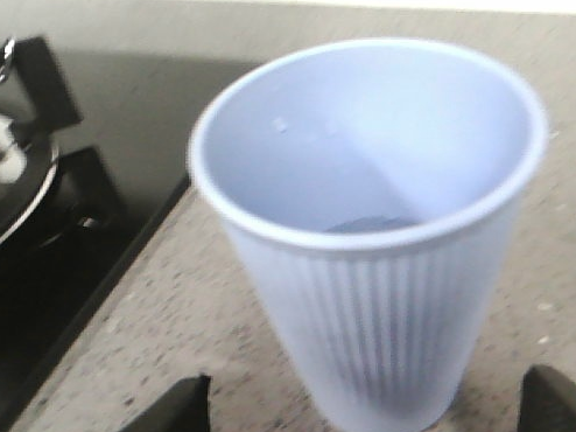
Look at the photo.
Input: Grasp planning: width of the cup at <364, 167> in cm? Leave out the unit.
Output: 7.6
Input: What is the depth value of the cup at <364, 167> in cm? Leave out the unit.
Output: 17.5
